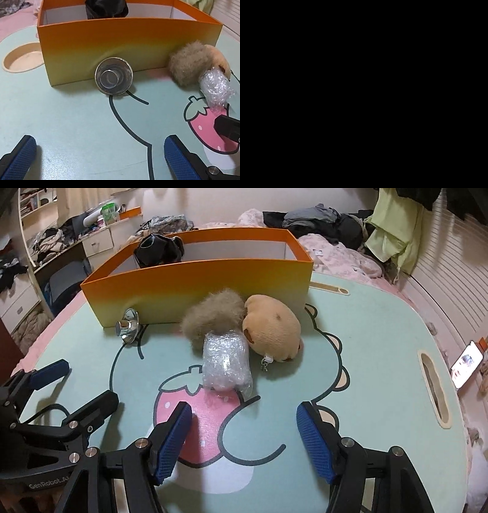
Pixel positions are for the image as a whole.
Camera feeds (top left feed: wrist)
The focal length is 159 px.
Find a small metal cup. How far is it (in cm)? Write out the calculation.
Location: (114, 79)
Endpoints: (94, 74), (133, 78)
Apparent size = √((133 - 94)² + (78 - 74)²) = 39 px
Physical size ≈ 3.7 cm
Depth = focal length × physical size / apparent size = 159 × 3.7 / 39 = 15.1 cm
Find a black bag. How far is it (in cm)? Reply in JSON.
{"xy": [106, 5], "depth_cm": 15.6}
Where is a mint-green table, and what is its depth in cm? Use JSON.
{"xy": [74, 130], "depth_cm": 12.2}
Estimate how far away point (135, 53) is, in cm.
15.9
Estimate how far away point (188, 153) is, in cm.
7.8
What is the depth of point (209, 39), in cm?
17.5
